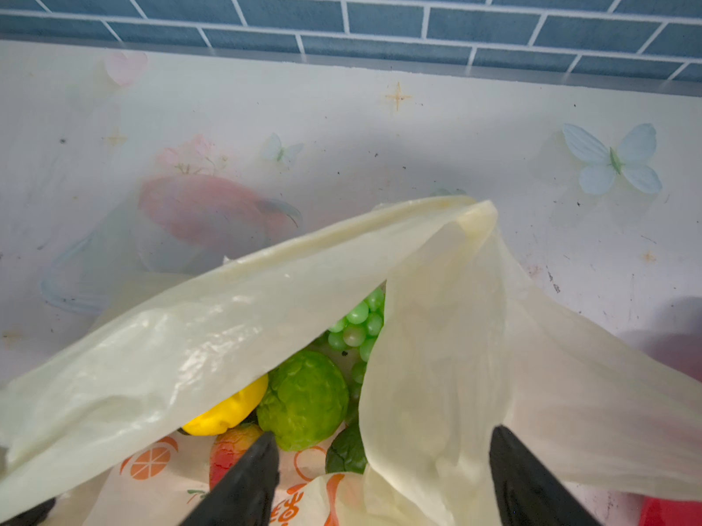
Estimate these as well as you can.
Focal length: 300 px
lateral move to align with the strawberry at [228, 448]	left 11.9 cm
the strawberry at [228, 448] depth along approach from fingertips	8.7 cm
